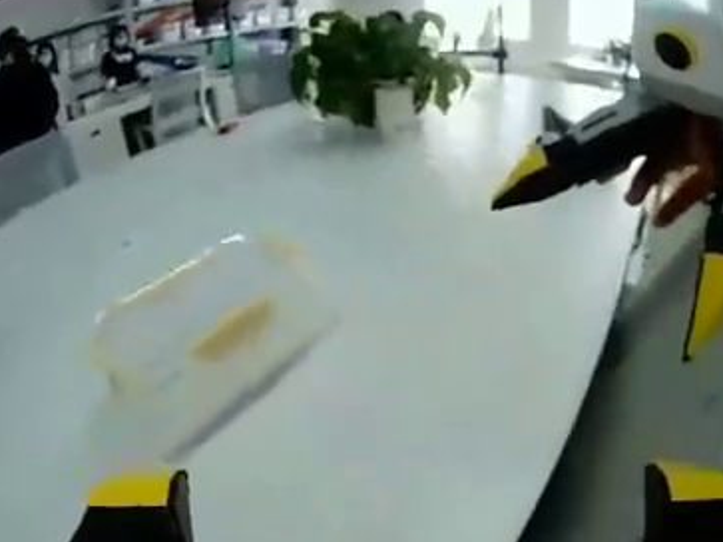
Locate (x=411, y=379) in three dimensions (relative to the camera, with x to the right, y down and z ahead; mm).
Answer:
(37, 82, 311)

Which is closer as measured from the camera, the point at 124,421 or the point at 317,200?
the point at 124,421

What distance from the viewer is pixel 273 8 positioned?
5071 millimetres

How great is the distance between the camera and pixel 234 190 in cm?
69.0

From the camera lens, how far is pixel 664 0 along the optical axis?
137 millimetres

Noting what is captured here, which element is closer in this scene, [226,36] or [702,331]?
[702,331]

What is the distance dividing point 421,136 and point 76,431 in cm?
80.8

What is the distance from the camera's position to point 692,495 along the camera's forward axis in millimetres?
65

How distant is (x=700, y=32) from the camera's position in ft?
0.412

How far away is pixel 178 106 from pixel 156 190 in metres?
2.468

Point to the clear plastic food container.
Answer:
(206, 337)

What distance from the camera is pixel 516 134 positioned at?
2.819 ft

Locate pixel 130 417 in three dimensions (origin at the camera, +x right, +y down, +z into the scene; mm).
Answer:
(-192, 116, 293)

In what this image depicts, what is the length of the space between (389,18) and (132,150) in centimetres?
258.6

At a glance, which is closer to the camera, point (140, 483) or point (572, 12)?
point (140, 483)

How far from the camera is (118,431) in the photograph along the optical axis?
0.281 m

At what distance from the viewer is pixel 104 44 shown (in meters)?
3.782

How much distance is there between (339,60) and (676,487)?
829 mm
